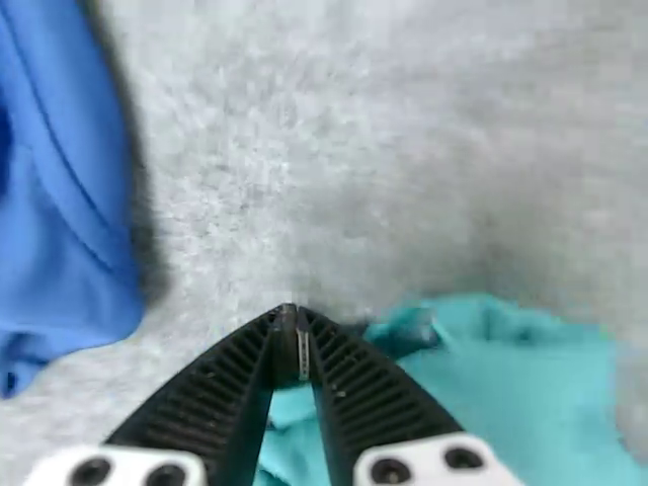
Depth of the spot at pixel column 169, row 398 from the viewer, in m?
0.090 m
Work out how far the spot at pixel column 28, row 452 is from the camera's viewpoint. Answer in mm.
158 mm
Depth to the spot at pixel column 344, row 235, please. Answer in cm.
12.5 cm
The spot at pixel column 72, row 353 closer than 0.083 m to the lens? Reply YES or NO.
NO
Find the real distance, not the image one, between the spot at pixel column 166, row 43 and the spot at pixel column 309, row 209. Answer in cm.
5.2 cm
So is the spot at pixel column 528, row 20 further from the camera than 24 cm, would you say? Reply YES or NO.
NO
